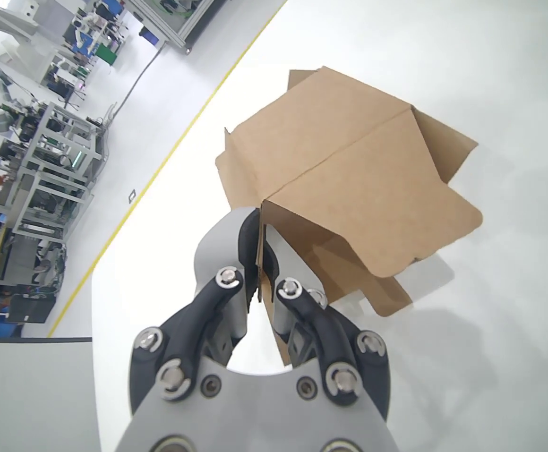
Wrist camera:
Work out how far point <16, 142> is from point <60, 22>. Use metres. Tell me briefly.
Best guess: 3.88 m.
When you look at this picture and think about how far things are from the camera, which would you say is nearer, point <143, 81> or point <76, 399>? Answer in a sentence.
Point <76, 399> is closer to the camera.
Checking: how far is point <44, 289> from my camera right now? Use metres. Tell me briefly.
2.47 m, roughly.
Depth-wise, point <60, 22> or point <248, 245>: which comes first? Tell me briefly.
Going with point <248, 245>.
